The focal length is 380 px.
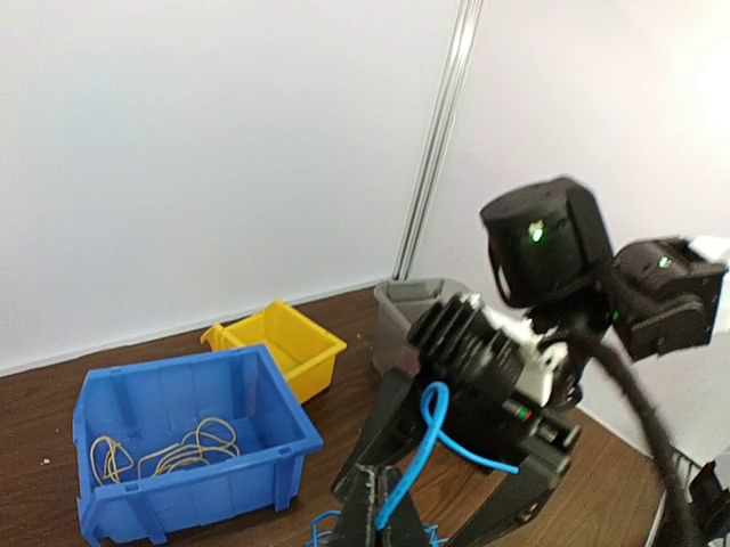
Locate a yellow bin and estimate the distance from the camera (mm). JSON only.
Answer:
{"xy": [299, 342], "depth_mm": 555}

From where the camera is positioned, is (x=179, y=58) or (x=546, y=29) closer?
(x=179, y=58)

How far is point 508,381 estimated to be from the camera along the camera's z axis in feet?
0.441

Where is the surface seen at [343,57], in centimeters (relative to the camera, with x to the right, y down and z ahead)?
(-5.2, -38.1, 56.5)

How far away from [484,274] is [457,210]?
0.482 feet

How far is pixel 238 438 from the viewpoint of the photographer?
422mm

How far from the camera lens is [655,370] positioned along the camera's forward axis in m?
0.541

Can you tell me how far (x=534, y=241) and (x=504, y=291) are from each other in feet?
0.148

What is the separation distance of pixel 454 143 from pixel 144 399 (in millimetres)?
731

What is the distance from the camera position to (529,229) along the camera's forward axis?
0.192 metres

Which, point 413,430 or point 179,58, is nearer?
point 413,430

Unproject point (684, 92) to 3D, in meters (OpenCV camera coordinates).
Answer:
(0.487, -0.302, 0.414)

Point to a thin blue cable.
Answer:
(424, 450)

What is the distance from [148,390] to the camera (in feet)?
1.157

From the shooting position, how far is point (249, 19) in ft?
1.424

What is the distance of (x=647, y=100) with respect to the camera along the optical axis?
1.525ft

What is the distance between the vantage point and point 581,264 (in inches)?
7.94

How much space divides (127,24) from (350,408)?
1.946 feet

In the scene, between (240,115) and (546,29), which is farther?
(546,29)
